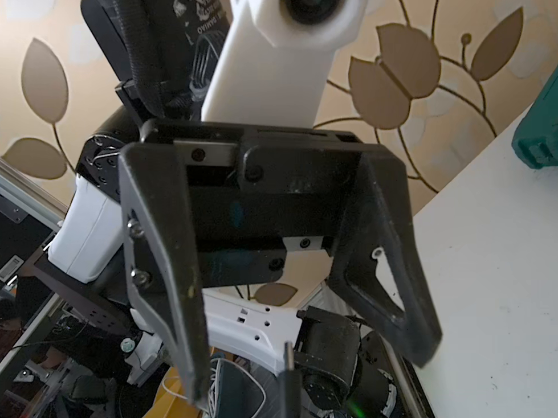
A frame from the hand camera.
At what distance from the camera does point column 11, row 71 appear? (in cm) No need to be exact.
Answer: 62cm
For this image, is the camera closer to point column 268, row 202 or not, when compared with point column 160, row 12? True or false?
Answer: true
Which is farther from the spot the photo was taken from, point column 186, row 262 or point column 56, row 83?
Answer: point column 56, row 83
